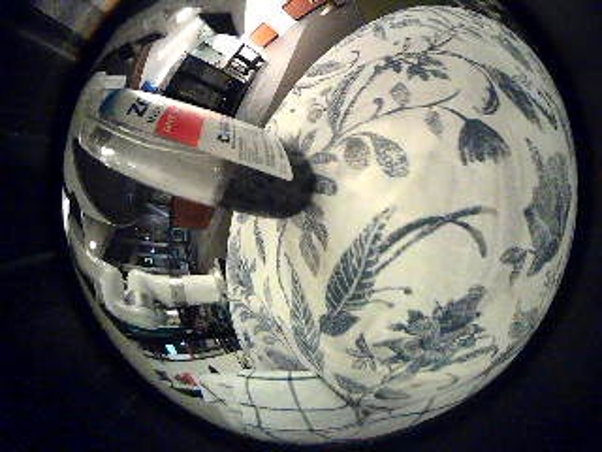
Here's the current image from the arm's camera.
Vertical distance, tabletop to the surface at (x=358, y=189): 0 mm.
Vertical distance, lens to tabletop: 88 mm.
